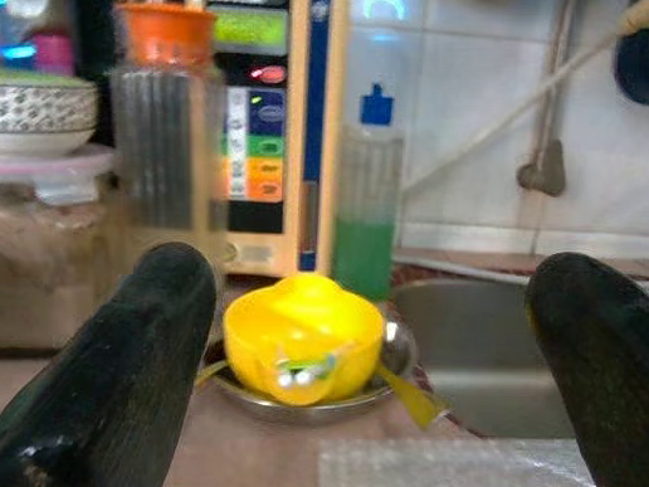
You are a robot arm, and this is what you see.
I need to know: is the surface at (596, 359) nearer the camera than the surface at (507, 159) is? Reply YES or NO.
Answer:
YES
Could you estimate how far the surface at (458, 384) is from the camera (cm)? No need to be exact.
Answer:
Roughly 63 cm
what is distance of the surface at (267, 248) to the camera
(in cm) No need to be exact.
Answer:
Roughly 49 cm
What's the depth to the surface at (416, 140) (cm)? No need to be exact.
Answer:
Roughly 64 cm
